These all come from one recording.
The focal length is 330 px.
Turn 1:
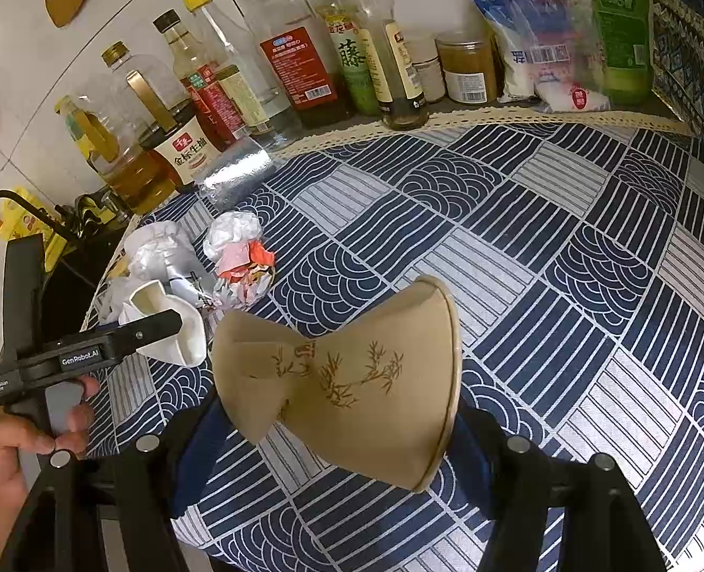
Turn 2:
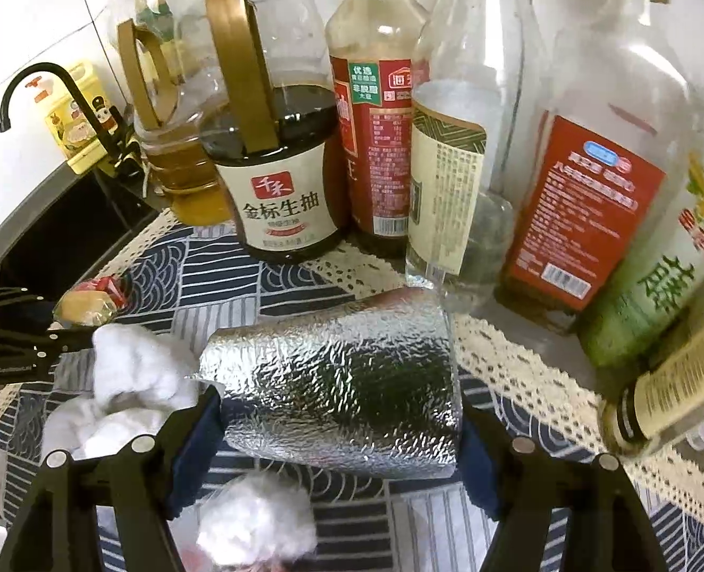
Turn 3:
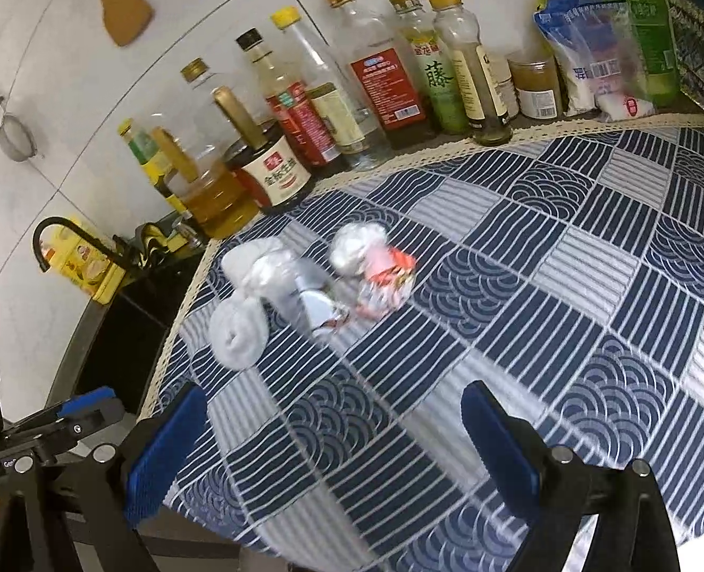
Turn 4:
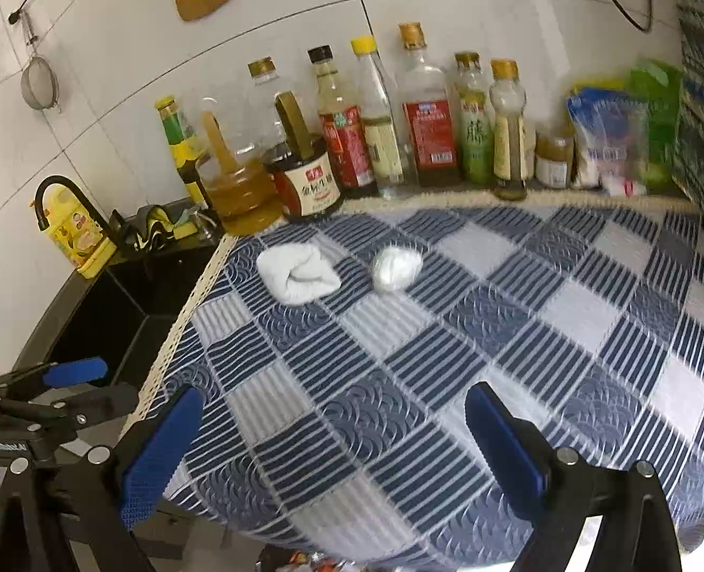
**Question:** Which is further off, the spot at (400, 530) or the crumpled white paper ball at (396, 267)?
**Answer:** the crumpled white paper ball at (396, 267)

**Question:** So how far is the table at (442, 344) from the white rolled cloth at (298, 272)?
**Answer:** 6.9 inches

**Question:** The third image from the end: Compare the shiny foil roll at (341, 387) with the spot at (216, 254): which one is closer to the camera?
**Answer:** the shiny foil roll at (341, 387)

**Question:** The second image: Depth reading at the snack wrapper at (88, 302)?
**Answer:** 8.0 inches

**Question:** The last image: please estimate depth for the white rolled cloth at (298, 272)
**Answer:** 14.5 inches

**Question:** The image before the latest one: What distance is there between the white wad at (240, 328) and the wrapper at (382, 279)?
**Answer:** 5.2 inches

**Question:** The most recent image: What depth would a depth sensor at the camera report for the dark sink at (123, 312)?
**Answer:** 26.7 inches

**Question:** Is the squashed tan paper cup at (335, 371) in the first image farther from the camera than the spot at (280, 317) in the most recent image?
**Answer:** no

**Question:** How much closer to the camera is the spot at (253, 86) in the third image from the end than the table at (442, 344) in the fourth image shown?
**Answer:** 6.1 inches

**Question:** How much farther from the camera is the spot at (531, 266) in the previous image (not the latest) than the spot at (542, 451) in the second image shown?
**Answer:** 6.6 inches

